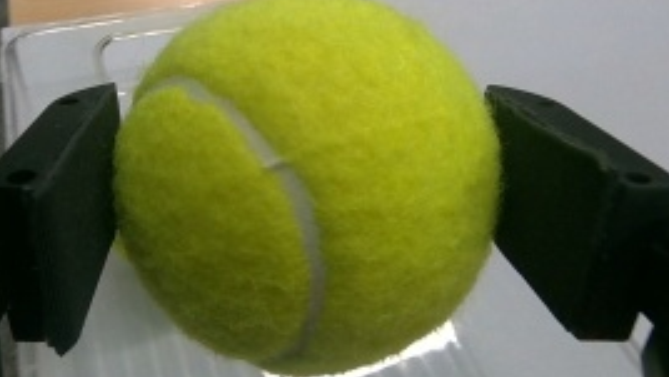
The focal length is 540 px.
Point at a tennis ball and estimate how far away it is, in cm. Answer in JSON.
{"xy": [305, 156], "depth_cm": 7.9}
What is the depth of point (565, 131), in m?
0.09
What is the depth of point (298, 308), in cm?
8.5
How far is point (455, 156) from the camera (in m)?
0.09
